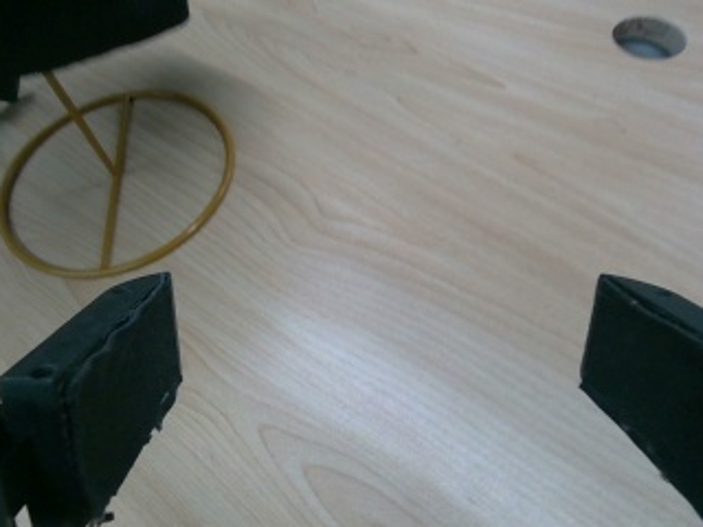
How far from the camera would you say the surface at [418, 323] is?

Approx. 25.5 centimeters

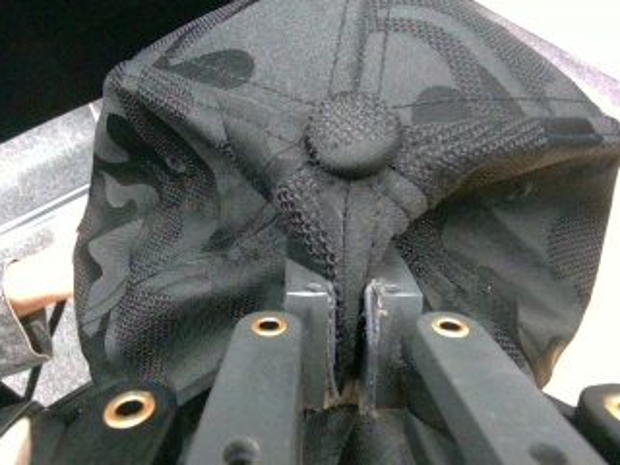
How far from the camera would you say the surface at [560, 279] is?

Approx. 12.9 centimeters

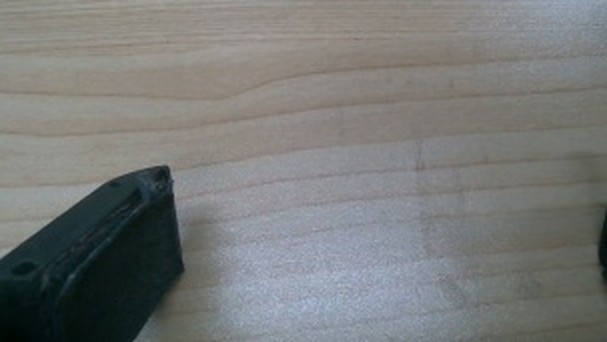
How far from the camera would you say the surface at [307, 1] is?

Approx. 14.5 centimeters

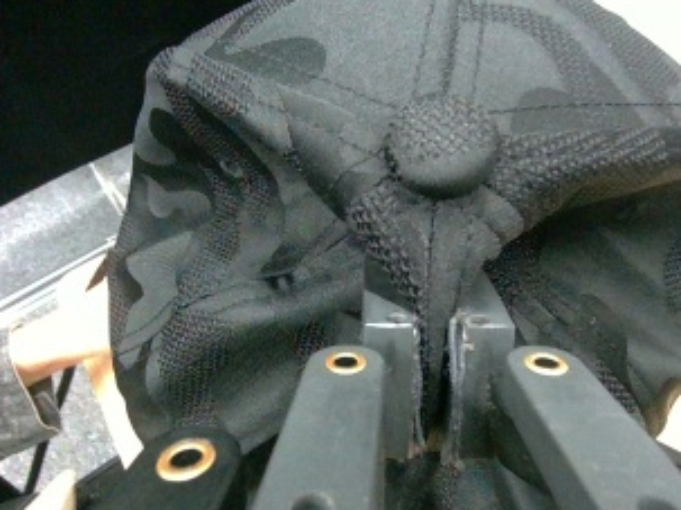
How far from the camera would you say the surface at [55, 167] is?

Approx. 142.8 centimeters

